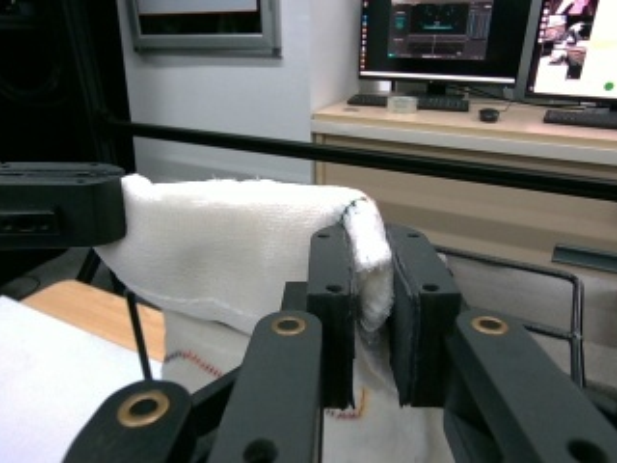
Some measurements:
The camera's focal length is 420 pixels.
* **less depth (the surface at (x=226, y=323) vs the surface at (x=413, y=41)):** The surface at (x=226, y=323).
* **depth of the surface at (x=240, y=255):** 0.14 meters.
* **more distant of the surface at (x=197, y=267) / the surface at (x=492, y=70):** The surface at (x=492, y=70).
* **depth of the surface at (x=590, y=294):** 1.69 meters.
